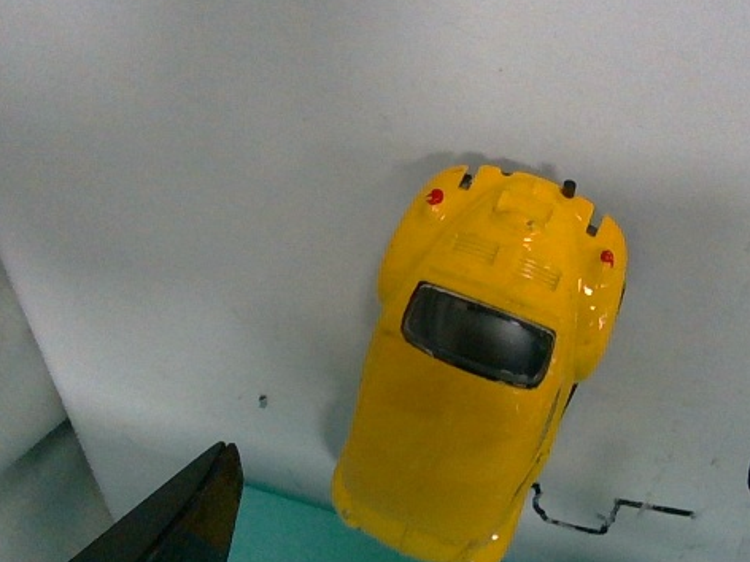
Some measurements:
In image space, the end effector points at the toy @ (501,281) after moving up.
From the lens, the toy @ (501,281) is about 107 millimeters away.
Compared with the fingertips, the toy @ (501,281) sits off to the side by 3 millimeters right.
